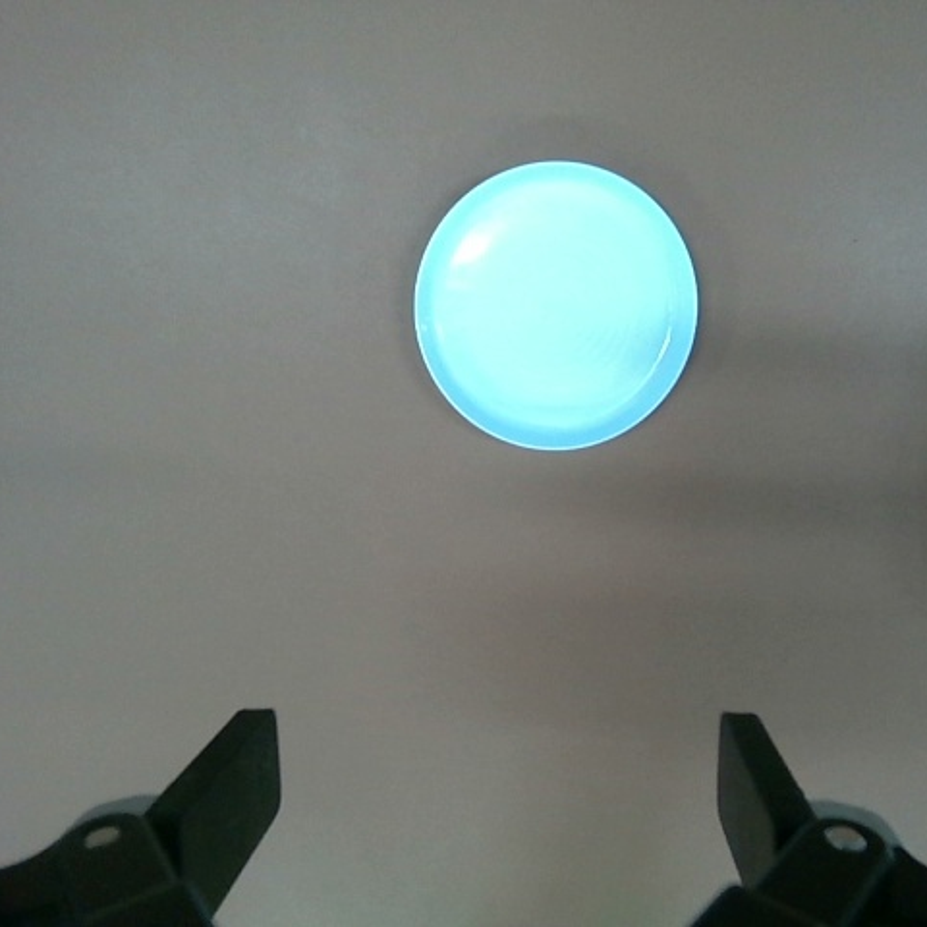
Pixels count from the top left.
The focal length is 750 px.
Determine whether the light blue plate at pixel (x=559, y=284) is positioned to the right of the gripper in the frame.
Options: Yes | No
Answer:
Yes
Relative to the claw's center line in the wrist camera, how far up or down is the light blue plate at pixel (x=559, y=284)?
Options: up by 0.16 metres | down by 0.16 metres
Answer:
up by 0.16 metres
